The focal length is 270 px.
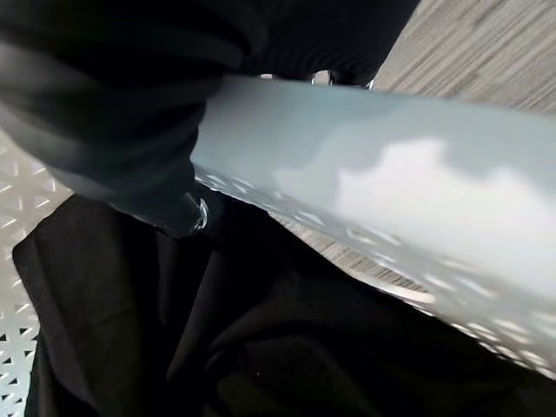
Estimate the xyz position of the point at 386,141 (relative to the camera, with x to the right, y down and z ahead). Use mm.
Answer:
(27, -17, 60)

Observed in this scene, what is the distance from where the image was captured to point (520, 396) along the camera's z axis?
3.25 inches

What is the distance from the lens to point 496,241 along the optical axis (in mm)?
53

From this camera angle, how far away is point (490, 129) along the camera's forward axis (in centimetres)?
5.0

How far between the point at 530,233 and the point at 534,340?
0.112 ft

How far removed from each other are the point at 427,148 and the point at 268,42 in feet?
0.143

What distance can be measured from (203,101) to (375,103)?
40mm

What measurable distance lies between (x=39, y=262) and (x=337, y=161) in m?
0.131

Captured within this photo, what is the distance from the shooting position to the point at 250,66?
0.234ft

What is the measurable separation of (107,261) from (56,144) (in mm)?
68

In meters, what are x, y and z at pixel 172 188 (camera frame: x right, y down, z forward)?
(-0.027, -0.010, 0.082)

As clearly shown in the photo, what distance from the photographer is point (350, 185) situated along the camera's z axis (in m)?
0.065

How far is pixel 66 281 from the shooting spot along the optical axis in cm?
11.4

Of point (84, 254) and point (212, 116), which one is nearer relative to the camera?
point (212, 116)

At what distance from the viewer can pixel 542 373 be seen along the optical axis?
0.074m

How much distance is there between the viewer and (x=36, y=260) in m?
0.120

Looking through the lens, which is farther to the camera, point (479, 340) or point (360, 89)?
point (479, 340)

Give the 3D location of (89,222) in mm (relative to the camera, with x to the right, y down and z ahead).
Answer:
(-73, 1, 115)

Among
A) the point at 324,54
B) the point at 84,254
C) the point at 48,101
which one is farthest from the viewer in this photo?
the point at 84,254

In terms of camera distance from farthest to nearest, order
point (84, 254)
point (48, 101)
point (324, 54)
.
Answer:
point (84, 254) > point (324, 54) > point (48, 101)

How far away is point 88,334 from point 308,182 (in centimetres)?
10.7

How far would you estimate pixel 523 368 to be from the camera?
84 mm
